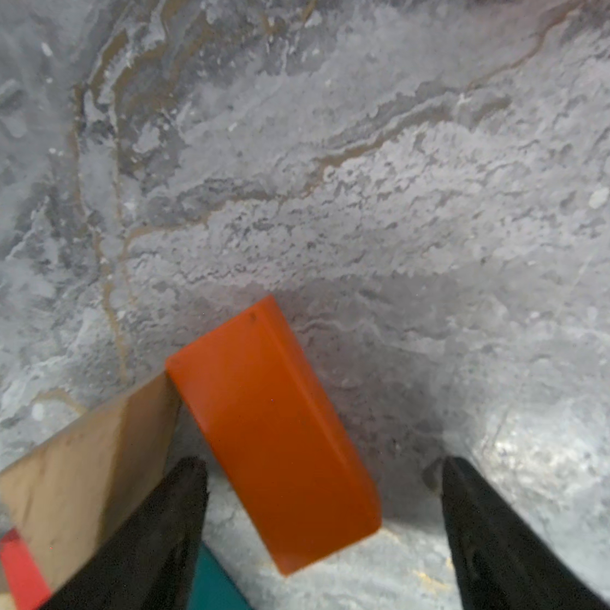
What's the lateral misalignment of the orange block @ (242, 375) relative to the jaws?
left: 2.0 centimetres
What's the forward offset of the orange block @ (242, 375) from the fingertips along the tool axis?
roughly 0.6 centimetres
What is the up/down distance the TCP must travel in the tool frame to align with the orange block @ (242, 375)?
up: 2.8 centimetres
